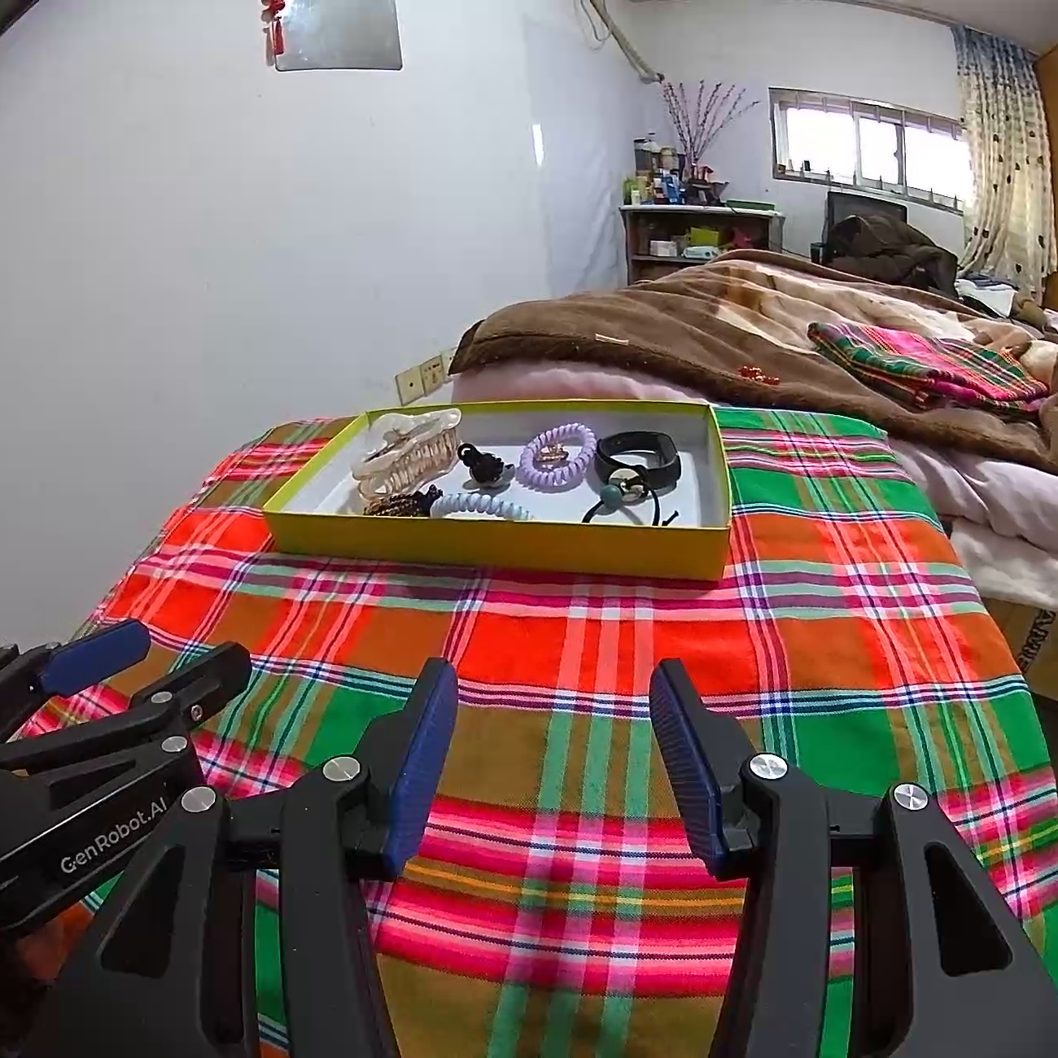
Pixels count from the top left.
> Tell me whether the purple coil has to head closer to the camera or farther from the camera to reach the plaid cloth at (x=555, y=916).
closer
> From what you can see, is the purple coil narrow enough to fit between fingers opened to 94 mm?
Yes.
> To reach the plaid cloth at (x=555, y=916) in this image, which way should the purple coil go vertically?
down
